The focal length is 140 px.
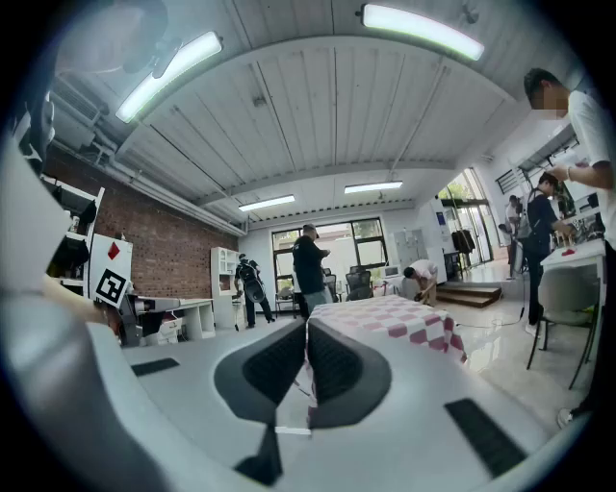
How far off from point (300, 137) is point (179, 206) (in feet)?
8.41

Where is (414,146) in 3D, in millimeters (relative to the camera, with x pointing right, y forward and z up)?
(1854, 1948, 1822)

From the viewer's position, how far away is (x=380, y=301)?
102.7 centimetres

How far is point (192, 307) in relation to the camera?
2070mm

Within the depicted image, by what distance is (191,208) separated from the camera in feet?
7.93

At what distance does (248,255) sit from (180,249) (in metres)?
2.23

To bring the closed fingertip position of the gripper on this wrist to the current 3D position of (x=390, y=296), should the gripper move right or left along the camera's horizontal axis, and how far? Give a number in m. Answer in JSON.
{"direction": "right", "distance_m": 0.708}

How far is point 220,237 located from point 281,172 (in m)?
2.62

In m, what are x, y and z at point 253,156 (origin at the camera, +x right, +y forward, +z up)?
(-0.929, 2.038, 1.498)

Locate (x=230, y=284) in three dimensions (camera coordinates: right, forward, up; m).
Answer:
(-2.246, 3.695, -1.038)

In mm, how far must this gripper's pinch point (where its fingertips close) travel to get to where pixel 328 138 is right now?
2484

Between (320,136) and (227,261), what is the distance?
3506 mm

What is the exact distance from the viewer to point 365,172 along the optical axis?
247.1 centimetres

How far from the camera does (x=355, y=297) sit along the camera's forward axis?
2.71m

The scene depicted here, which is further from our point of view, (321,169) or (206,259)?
(206,259)

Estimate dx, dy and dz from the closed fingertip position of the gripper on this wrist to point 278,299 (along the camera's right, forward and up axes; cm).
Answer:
(-93.8, 397.7, -146.4)

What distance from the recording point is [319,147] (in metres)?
2.04

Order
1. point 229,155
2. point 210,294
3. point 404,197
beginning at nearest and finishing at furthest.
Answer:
point 229,155, point 210,294, point 404,197

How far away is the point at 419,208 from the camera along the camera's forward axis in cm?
411.2

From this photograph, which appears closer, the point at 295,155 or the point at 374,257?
the point at 295,155

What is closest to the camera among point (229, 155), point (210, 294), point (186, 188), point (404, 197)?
point (229, 155)

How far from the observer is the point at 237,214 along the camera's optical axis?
12.917 ft

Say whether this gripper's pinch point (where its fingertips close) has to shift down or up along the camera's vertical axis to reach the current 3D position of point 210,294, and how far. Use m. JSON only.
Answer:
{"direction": "down", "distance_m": 1.080}

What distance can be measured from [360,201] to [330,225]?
3.985 ft

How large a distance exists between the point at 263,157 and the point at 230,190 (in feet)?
3.65

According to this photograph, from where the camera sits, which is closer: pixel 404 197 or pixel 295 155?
pixel 295 155

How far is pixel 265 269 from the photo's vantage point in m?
4.41
